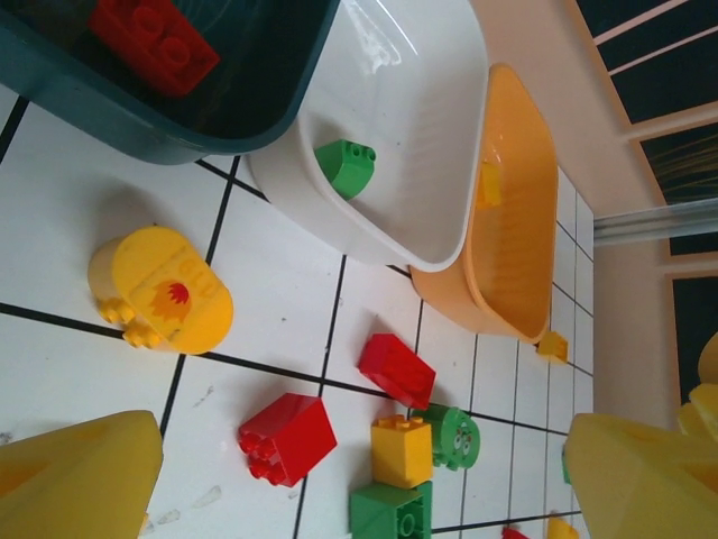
Is the gripper's horizontal pixel coordinate larger or smaller than the red brick located at (x=153, y=43)'s, when x is measured from the left edge of the camera image?
larger
If the teal tub located at (x=102, y=107) is the target, which direction of camera turn would worsen the aim, right or left?
right
